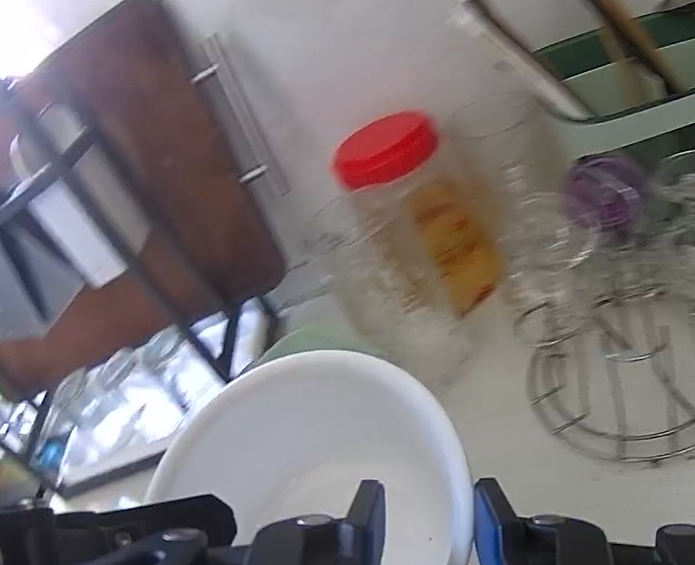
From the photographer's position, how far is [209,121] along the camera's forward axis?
19.58 inches

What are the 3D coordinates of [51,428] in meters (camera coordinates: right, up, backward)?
(-0.400, -0.182, -0.724)

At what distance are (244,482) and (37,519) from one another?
82 millimetres

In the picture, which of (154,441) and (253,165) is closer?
(253,165)

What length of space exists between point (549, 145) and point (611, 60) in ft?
0.335

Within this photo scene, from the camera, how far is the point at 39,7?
0.480m

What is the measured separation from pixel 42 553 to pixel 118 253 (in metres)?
0.341

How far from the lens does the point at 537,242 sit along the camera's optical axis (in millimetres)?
364

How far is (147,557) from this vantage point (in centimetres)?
8.1

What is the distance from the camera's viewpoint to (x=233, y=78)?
1.607 ft

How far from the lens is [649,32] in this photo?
1.441 ft

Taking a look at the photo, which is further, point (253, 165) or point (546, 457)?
point (253, 165)

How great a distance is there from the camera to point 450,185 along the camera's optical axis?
484 mm

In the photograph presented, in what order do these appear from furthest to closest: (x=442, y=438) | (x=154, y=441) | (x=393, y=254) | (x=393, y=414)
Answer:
1. (x=154, y=441)
2. (x=393, y=254)
3. (x=393, y=414)
4. (x=442, y=438)

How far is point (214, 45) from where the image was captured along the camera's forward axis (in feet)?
1.578

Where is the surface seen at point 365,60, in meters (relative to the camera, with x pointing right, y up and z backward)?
(0.012, 0.193, -0.502)

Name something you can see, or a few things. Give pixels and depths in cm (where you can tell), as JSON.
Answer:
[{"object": "dark metal shelf rack", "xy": [15, 204], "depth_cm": 40.4}, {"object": "green utensil holder", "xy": [643, 82], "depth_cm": 41.3}, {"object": "wire rack", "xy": [643, 368]}]

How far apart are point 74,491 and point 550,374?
514mm
